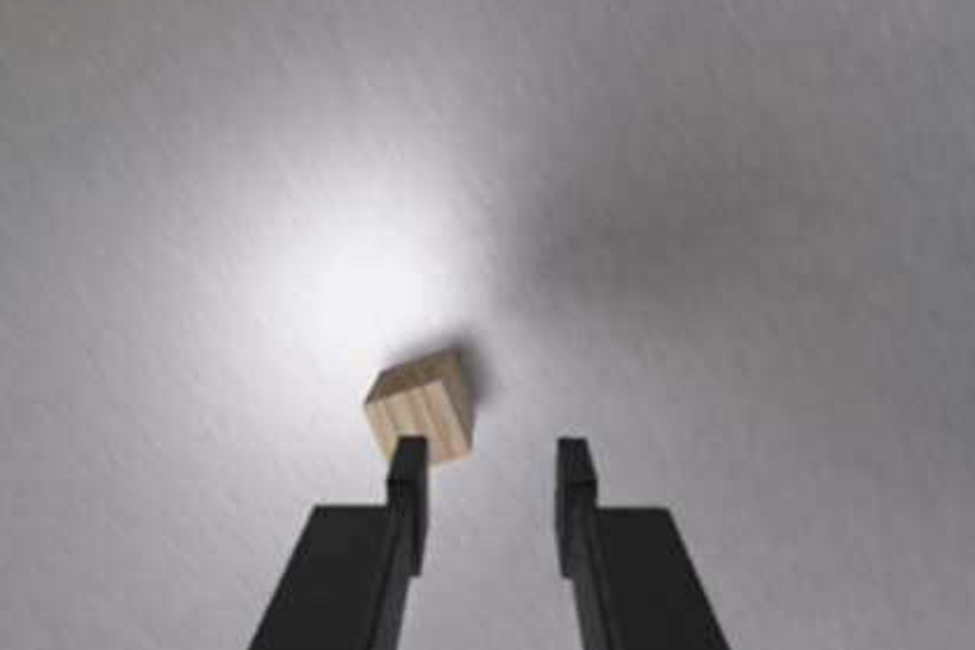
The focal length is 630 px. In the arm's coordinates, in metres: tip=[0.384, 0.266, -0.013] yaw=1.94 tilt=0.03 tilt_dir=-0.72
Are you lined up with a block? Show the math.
Block: pixel (422, 408)
Where the gripper would land: (499, 362)
Gap right in the image ≈ -0.022 m
Gap up in the image ≈ -0.004 m
Image right, in the arm's axes = (cos(yaw), sin(yaw)) = (cos(1.94), sin(1.94)) = (-0.361, 0.933)
Image up, in the arm's axes = (-sin(yaw), cos(yaw)) = (-0.933, -0.361)
Move = gap right × image right + gap up × image up = -0.022 × (-0.361, 0.933) + (-0.004) × (-0.933, -0.361) = (0.012, -0.019) m
Target = tip + move = (0.384, 0.266) + (0.012, -0.019) = (0.396, 0.247) m
Length of the move = √(0.012² + (-0.019)²) = 0.022 m
Lined up (within 0.02 m)? 0.022 ≥ 0.02, so no
